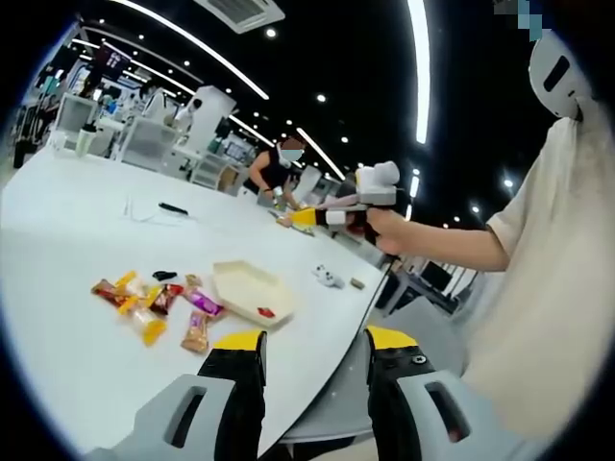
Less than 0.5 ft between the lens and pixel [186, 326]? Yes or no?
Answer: No.
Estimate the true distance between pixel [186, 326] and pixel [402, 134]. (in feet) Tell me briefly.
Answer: Looks like 13.1 ft.
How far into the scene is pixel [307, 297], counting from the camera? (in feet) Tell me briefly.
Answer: 2.0 ft, roughly.
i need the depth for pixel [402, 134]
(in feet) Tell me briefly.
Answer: The depth is 10.4 ft.
